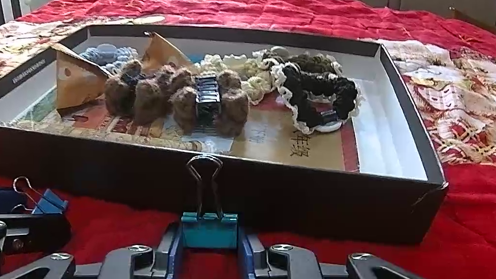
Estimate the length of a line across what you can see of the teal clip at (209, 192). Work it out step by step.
Real span ≈ 4.1 cm
Edges: (209, 155), (209, 248)
Span in the image = 248 − 155 = 93 px
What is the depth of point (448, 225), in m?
0.172
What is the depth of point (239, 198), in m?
0.170
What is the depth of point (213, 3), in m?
0.580
